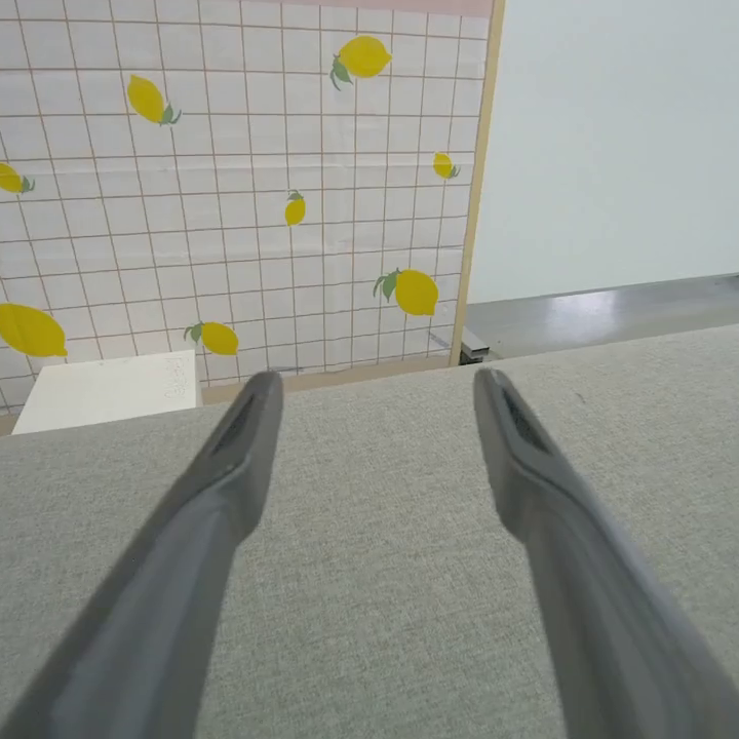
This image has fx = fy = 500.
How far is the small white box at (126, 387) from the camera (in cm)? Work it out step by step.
Actual span ≈ 23.2 cm
Endpoints: (27, 400), (197, 379)
Span in pixels = √((197 - 27)² + (400 - 379)²) = 171 px
Depth = focal length × actual span / span in pixels = 500 × 23.2 / 171 = 67.8 cm
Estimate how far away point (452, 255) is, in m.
0.86
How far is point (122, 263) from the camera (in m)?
0.71
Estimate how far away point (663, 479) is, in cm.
24.8
